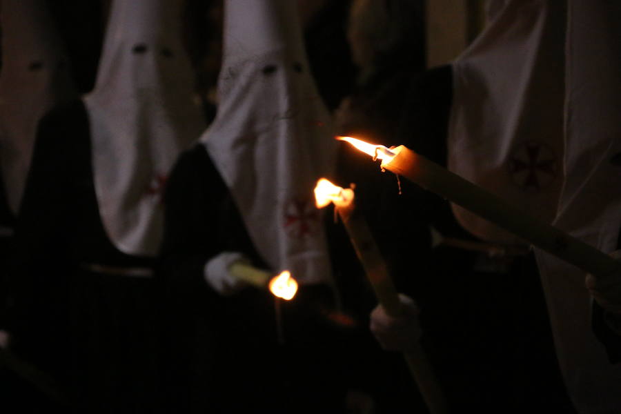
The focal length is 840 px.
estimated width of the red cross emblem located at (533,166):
0.10m.
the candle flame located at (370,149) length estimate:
0.08m.
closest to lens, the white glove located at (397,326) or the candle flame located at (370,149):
The candle flame.
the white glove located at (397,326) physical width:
0.10m.
